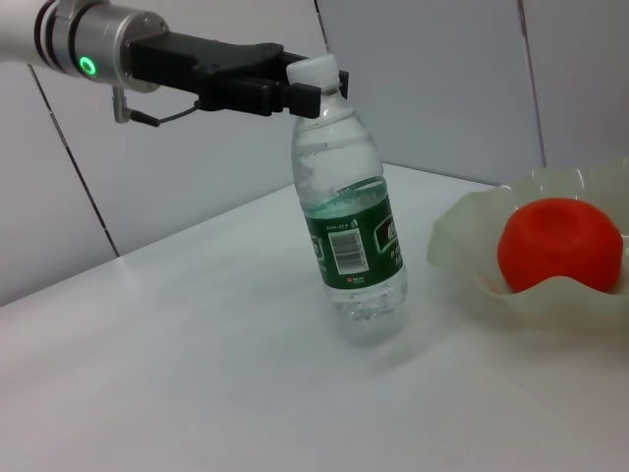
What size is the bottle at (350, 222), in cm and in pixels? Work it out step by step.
True size ≈ 22.0 cm
Opposite edges: (309, 59), (380, 339)
Size in pixels = √((380 - 309)² + (339 - 59)²) = 289 px
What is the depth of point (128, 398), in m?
0.489
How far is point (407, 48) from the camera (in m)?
0.729
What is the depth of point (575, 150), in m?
0.564
